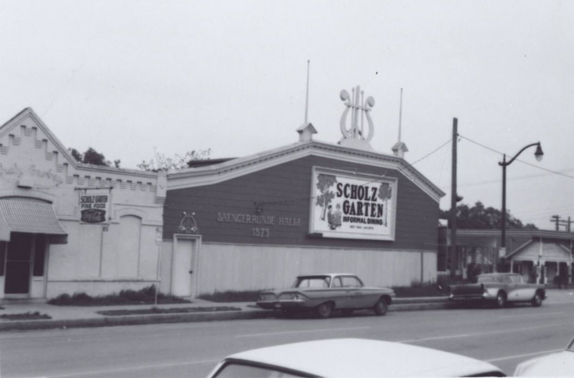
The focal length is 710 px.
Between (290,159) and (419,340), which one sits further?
(290,159)

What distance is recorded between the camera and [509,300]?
96.2ft

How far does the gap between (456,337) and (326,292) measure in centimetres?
606

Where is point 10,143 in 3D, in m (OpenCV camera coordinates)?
(-8.01, -1.31, 20.58)

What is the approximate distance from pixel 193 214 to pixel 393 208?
11723 mm

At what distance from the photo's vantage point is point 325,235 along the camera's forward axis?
30.3 metres

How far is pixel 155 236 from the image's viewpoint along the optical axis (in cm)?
2414

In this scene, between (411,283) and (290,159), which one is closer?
(290,159)

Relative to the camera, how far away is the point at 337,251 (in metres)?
31.0

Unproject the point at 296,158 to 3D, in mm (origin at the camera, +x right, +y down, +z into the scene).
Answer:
(391, -1238, 29297)

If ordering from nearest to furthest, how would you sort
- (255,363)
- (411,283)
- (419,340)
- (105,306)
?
(255,363) < (419,340) < (105,306) < (411,283)

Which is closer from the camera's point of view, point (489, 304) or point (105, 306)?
point (105, 306)

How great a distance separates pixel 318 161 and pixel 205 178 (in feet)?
20.0

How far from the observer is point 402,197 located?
34.3 m

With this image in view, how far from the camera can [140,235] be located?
77.8 feet

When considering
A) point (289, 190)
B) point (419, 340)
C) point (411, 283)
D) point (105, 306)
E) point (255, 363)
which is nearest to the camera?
point (255, 363)

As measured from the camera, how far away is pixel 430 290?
33875mm

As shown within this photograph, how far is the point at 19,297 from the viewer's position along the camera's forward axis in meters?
20.9

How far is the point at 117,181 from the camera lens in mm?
23250

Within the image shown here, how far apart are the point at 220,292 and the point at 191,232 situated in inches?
103

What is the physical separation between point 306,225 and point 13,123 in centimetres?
1308

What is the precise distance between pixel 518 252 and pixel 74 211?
3942 centimetres

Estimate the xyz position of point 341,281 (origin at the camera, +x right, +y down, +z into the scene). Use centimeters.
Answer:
(172, 292, 2255)
